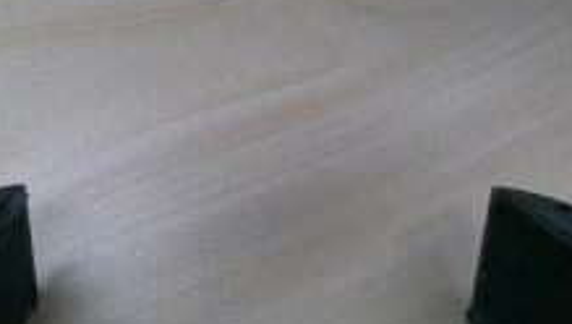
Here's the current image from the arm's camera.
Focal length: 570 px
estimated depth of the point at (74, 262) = 0.100 m
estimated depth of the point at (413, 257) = 0.109 m
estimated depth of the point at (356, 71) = 0.132 m
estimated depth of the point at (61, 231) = 0.103 m
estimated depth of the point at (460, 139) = 0.125 m
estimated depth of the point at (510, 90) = 0.134 m
